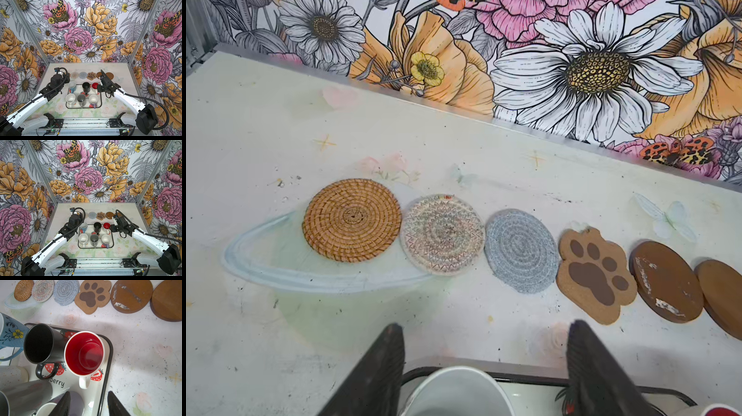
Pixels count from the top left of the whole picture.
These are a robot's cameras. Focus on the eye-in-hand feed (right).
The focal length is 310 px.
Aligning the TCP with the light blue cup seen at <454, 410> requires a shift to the left.
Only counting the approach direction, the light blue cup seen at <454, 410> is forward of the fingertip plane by 8.9 cm.
